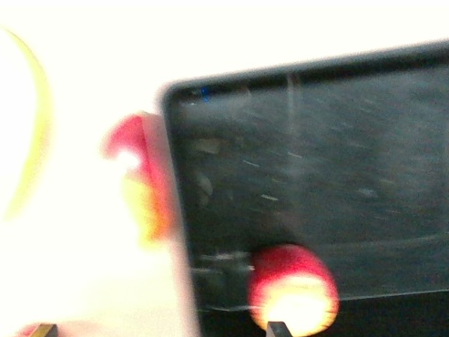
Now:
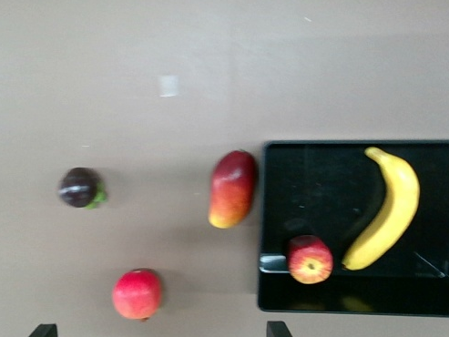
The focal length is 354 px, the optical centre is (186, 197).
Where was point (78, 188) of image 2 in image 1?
out of view
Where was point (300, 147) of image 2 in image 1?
[251, 90]
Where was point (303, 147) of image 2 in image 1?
[258, 90]
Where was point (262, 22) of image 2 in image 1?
out of view
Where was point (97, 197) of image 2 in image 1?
out of view
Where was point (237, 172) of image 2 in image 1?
[130, 154]
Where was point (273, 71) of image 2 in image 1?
out of view
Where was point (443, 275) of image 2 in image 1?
out of view
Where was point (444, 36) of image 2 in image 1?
out of view
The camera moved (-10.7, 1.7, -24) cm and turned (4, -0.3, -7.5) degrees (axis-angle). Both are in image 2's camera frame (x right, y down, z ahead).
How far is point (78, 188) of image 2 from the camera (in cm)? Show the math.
In image 1: out of view, so can't triangulate
Depth by eye ≈ 53.1 cm
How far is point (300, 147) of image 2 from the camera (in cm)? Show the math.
In image 1: (251, 90)
Lens distortion: small
Corrected for the turn = (251, 90) rotated by (-4, 0.3, 7.5) degrees = (263, 126)
Parallax in x = 263 - 300 = -37 px
Pixels from centre = 263 - 186 = 77 px
Depth = (focal length * move right - pixels from centre * move ahead) / parallax = (354 * (-10.7) - 77 * (-24)) / (-37) = (-3787.8 - (-1848)) / (-37) = -1939.8 / (-37) = 52.4 cm
